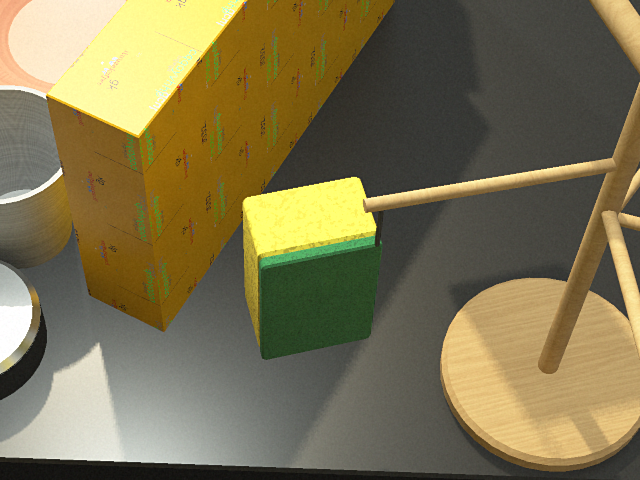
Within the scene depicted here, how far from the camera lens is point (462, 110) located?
872 mm

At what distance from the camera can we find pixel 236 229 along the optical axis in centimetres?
81.3

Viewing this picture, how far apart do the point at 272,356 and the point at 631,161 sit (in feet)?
0.662

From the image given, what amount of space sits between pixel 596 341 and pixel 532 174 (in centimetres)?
21.3

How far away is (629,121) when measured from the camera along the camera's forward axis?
0.563 metres

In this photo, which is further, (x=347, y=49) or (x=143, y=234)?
(x=347, y=49)

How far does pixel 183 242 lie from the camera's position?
2.407 ft

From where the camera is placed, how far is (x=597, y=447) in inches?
28.47

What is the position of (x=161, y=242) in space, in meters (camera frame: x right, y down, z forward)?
(-0.085, 0.001, 0.702)

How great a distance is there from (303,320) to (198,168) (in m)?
0.121

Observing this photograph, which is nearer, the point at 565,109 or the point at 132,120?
the point at 132,120

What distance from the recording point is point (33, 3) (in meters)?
0.907

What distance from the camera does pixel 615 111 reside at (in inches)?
34.50

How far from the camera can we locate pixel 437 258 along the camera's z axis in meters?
0.806

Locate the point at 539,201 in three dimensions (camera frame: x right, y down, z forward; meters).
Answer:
(0.140, -0.025, 0.833)

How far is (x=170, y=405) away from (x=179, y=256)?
0.280 feet

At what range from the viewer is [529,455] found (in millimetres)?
720

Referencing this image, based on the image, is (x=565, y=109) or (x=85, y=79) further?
(x=565, y=109)

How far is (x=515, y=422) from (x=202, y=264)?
20.6 cm

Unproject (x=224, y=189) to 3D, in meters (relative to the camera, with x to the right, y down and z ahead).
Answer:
(-0.056, -0.029, 0.760)

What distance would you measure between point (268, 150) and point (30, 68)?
7.34 inches

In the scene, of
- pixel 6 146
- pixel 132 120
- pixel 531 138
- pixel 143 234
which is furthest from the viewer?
pixel 531 138

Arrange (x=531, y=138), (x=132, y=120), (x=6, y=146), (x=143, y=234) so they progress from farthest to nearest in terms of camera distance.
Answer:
1. (x=531, y=138)
2. (x=6, y=146)
3. (x=143, y=234)
4. (x=132, y=120)
